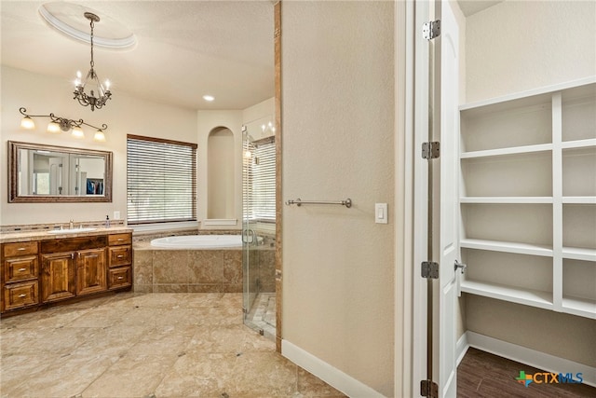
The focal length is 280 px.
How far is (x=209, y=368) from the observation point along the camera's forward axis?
2057 mm

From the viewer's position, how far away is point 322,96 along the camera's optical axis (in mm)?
1954

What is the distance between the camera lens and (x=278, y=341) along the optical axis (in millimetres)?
2285

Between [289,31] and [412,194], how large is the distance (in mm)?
1616

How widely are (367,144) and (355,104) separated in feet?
0.90

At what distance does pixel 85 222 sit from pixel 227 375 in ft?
10.6

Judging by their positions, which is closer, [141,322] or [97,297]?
[141,322]

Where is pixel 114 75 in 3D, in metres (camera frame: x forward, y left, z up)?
(3.63, 2.35, 1.58)

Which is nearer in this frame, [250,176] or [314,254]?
[314,254]

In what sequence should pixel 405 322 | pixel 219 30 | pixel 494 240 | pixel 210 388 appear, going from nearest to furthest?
pixel 405 322 → pixel 210 388 → pixel 494 240 → pixel 219 30

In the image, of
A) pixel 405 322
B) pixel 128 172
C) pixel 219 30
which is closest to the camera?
pixel 405 322

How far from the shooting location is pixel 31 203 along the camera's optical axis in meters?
3.51

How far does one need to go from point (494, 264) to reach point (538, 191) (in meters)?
0.64

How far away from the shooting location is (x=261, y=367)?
207 cm

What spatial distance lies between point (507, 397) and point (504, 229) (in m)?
1.14

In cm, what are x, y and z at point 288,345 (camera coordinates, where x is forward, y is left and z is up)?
(220, 8, -113)

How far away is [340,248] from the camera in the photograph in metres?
1.84

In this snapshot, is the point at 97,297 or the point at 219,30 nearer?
the point at 219,30

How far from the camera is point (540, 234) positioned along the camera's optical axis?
6.81 feet

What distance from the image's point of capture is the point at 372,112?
1665 mm

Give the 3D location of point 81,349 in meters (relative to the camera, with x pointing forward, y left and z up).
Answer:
(2.33, 1.77, -1.23)

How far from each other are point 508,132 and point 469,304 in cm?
143

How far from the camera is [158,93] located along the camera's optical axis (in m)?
4.27
